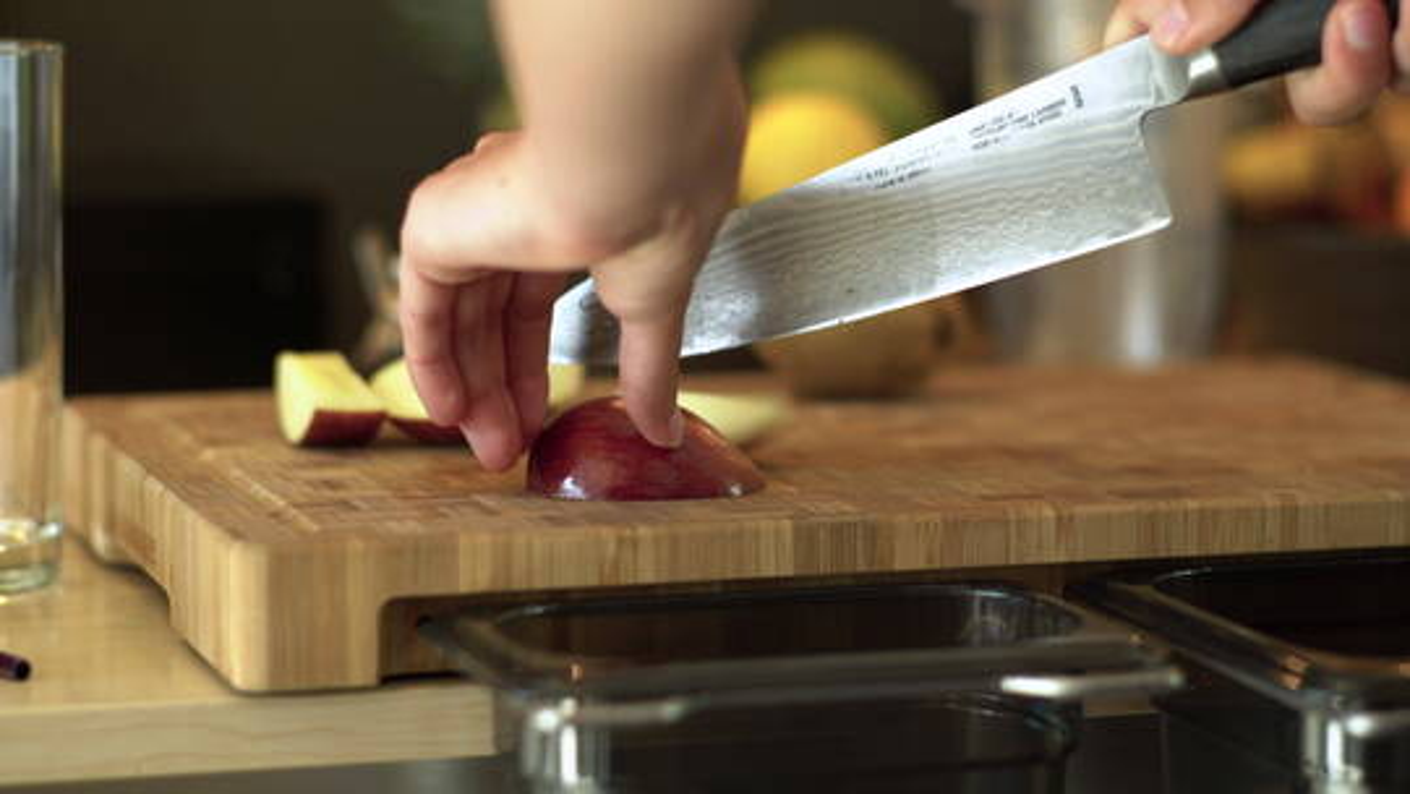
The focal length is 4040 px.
What distance is the stainless steel blade at pixel (x=928, y=210) from the camera at, in inches? 47.4 inches
Need to know the nearer one: the surface at (x=1374, y=557) or the surface at (x=672, y=100). The surface at (x=672, y=100)
Of the surface at (x=541, y=50) and the surface at (x=1061, y=515), which one is farther from the camera? The surface at (x=1061, y=515)
distance from camera to the apple slice at pixel (x=633, y=460), in inches? 46.6 inches
